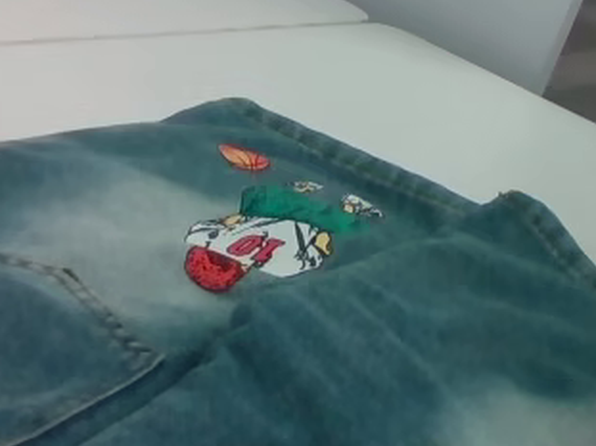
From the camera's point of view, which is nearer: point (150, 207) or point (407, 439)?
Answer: Point (407, 439).
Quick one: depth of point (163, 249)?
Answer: 19.1 inches.
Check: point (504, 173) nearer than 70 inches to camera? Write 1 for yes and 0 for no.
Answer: 1
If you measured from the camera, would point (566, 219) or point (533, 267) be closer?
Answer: Point (533, 267).
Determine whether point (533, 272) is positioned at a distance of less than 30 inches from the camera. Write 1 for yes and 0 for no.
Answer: 1
